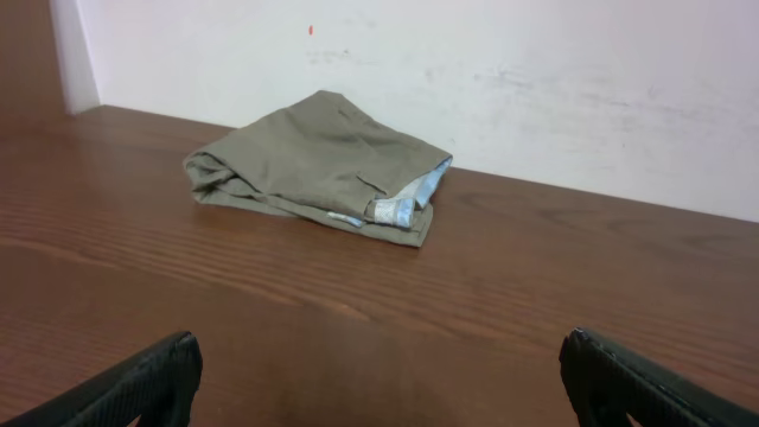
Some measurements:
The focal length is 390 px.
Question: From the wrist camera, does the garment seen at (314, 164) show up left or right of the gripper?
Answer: My answer: left.

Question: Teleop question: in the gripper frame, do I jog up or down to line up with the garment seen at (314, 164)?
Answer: Move down.

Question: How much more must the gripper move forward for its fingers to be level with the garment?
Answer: Estimated 15.4 inches.

